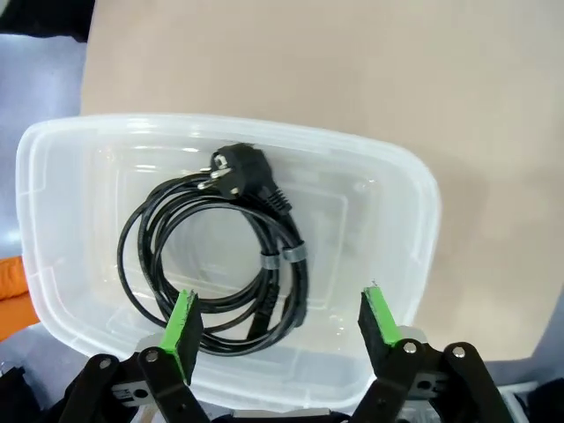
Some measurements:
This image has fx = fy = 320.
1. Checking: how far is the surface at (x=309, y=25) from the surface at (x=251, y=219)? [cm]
Around 18.5 cm.
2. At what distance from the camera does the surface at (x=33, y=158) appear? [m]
Estimated at 0.211 m.
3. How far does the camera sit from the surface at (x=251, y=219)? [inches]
The depth is 10.1 in.
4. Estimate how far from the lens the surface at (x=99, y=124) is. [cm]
19.7 cm, roughly.
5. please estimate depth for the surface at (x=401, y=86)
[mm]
Looks like 256 mm.
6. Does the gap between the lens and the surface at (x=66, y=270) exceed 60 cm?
No
